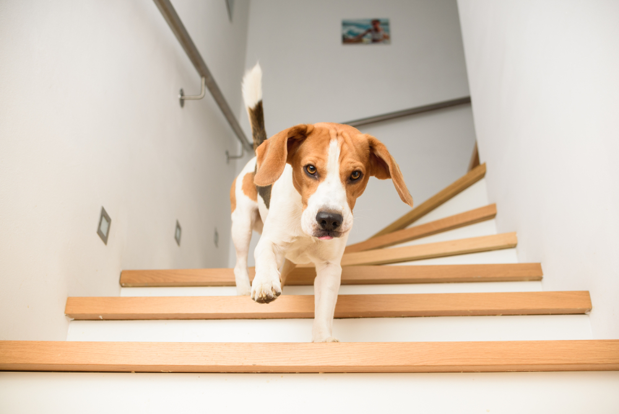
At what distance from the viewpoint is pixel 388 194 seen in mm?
4707

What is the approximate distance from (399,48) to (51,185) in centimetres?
439

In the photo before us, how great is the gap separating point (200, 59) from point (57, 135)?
1513mm

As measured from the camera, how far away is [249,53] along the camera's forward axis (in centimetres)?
503

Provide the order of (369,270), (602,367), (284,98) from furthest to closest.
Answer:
(284,98) > (369,270) > (602,367)

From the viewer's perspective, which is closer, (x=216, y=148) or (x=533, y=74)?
(x=533, y=74)

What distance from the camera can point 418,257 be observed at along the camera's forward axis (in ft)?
8.22

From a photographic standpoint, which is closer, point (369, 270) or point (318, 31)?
point (369, 270)

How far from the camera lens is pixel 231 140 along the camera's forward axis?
4238 mm

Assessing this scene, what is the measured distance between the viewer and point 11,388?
1.21 m

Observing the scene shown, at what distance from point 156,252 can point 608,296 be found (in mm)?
2132

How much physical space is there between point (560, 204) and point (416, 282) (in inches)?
26.1

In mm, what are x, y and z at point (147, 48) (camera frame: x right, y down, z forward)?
(-903, -883, 2508)

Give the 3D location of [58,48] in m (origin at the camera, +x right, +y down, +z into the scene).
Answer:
(-0.95, -0.60, 1.70)

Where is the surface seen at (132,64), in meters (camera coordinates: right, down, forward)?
(-0.91, -0.73, 2.32)

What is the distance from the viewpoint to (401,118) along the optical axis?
4.94 metres

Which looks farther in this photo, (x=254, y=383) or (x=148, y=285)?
(x=148, y=285)

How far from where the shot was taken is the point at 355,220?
4332 millimetres

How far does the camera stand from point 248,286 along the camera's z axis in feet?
6.46

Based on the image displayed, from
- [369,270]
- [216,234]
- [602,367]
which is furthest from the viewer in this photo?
[216,234]

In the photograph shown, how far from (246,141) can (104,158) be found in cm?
231

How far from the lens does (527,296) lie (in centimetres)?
161

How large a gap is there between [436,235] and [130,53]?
207 cm
